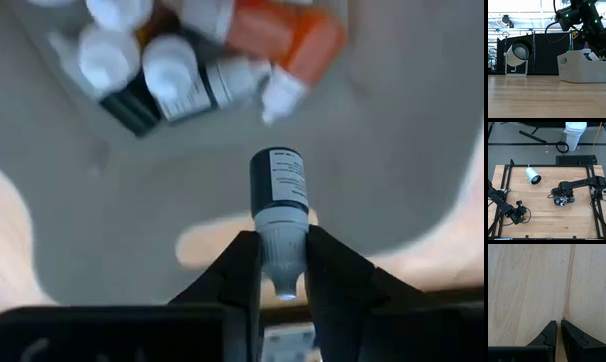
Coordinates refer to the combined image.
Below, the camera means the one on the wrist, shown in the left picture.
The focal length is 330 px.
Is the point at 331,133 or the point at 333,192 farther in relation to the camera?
the point at 333,192

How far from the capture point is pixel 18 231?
198mm

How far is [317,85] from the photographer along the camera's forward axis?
15.0 centimetres

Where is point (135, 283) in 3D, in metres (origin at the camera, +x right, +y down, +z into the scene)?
(-0.083, 0.080, 0.256)

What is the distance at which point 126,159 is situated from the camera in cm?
16.8

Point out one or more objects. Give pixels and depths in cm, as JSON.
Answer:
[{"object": "grey tray", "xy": [399, 151], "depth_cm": 18.8}]

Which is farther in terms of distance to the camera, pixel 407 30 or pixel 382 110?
pixel 382 110

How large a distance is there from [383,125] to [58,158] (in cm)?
16.7

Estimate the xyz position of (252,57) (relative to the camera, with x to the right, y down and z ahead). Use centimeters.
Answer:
(0.5, -5.2, 13.7)

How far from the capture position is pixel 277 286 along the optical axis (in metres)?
0.09

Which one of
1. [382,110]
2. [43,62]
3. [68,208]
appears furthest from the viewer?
[68,208]

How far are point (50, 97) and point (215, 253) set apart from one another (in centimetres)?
14.8

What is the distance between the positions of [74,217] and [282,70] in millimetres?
146

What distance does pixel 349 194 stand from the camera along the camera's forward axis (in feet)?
0.69

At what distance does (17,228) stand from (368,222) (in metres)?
0.23

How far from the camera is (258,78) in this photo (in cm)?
14.3

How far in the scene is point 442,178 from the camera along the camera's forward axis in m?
0.21

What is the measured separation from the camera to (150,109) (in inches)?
5.40
